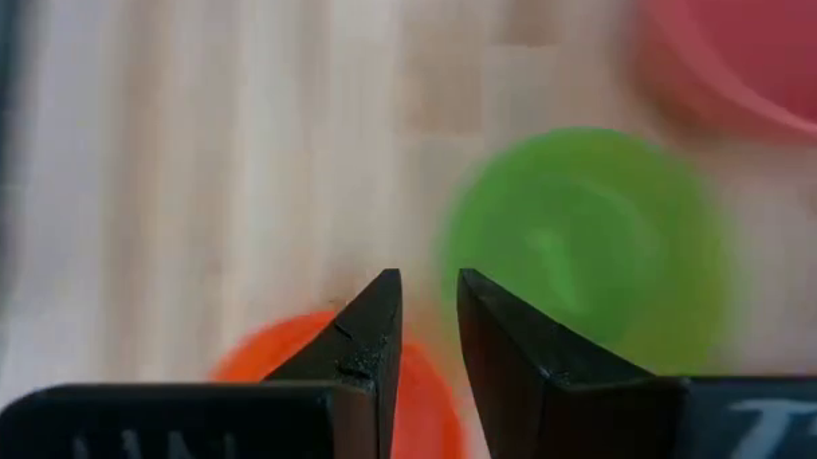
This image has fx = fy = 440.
Should you shift left or right to be lined up with the green bowl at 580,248?
right

how far ahead of the gripper tips is the green bowl along its axis
4.1 inches

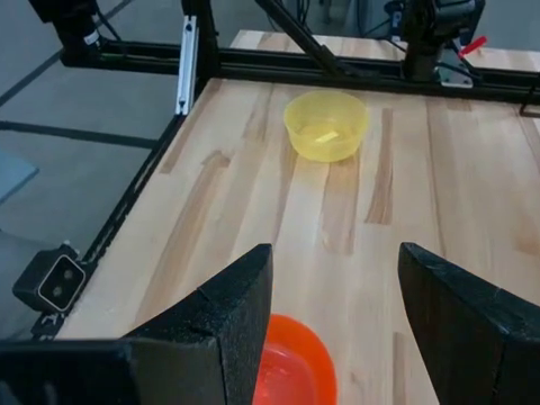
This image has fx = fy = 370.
Should you shift left or right to be lined up with the orange bowl at 288,360?
left

how far ahead of the gripper tips is the orange bowl at 288,360 along its axis
6.4 inches

